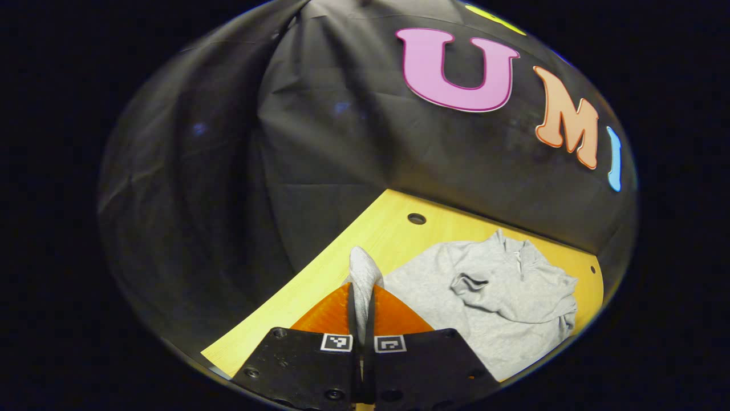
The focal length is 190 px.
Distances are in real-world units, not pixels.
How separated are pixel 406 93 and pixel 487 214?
1.568ft

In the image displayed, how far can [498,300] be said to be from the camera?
19.3 cm

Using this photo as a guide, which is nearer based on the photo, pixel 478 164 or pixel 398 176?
pixel 478 164

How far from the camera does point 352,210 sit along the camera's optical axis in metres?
0.646

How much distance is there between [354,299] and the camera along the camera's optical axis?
0.378 ft

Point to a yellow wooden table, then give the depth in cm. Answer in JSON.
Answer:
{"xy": [376, 234], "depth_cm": 41.8}

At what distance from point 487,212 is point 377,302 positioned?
54.5 cm

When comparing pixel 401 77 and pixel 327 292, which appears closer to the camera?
pixel 327 292

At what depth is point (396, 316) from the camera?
0.091 metres

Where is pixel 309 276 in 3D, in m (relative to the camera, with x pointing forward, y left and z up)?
(0.296, 0.099, -0.140)

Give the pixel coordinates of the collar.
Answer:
(519, 257)

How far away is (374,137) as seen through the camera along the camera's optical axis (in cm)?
49.0

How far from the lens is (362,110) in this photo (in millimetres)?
446

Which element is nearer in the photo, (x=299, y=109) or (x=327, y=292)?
(x=327, y=292)

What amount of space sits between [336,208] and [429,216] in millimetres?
323

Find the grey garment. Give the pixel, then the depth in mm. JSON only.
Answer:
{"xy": [456, 297], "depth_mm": 239}

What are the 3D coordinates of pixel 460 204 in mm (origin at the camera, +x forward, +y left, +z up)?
(518, -301, 14)

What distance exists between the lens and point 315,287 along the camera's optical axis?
276 mm

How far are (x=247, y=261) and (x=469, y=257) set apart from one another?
703 mm

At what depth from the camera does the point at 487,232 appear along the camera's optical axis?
0.440 meters
